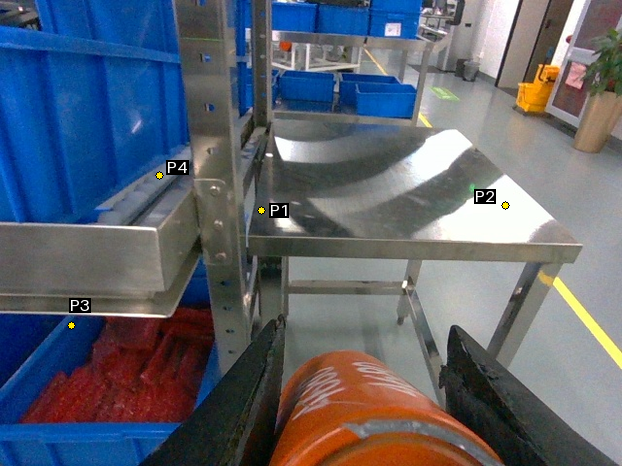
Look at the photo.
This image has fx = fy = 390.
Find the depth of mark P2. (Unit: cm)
74.4 cm from the camera.
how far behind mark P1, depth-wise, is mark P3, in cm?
Estimated 17.7 cm.
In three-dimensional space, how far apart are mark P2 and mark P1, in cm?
About 46.2 cm, straight-line.
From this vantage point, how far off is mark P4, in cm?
54.6 cm or so.
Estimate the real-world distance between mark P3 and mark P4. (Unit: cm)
51.5 cm
